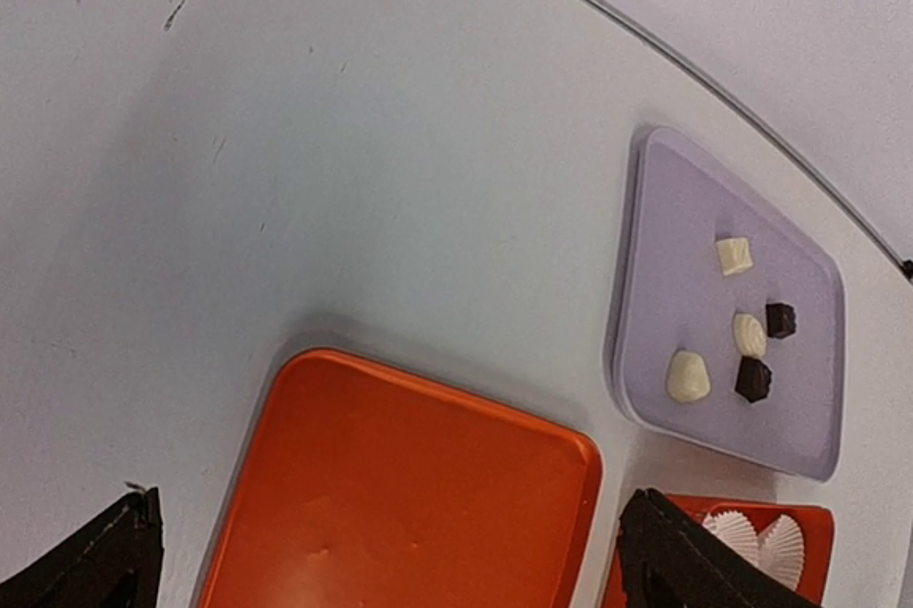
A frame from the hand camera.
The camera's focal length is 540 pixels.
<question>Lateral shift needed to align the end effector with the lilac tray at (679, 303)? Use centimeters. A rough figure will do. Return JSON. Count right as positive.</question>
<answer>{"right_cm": 19}</answer>
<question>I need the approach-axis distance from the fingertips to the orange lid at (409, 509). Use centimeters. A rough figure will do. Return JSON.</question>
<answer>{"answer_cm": 10}</answer>
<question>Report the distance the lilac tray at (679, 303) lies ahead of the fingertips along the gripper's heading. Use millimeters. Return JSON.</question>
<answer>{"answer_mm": 223}</answer>
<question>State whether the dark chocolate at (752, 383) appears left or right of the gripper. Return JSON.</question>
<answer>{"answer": "right"}</answer>
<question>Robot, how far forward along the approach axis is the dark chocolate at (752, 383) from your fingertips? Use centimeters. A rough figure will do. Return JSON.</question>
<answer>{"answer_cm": 19}</answer>
